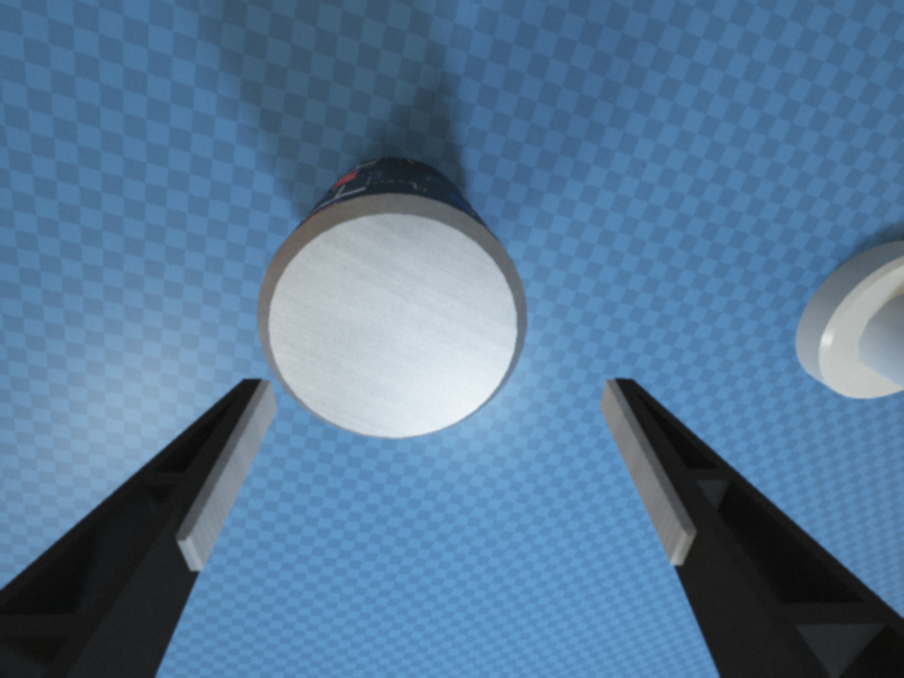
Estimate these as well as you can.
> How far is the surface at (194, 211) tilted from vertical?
90 deg.
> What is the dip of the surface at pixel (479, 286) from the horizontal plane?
0 deg.
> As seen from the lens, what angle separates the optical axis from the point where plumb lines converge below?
27 deg.
